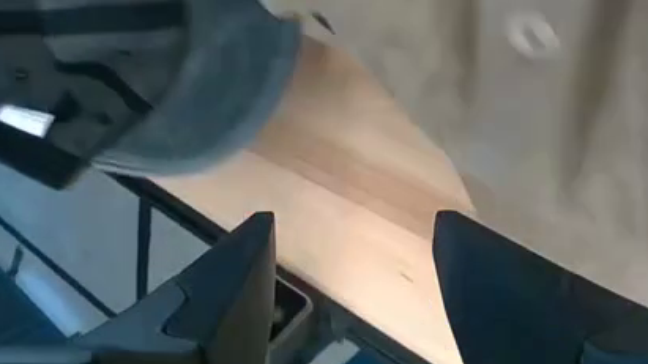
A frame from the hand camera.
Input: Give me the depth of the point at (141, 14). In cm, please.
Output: 28.6cm
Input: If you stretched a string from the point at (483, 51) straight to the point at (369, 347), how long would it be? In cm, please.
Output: 21.6cm
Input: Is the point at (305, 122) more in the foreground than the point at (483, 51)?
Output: no
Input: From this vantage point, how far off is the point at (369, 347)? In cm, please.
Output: 29.6cm
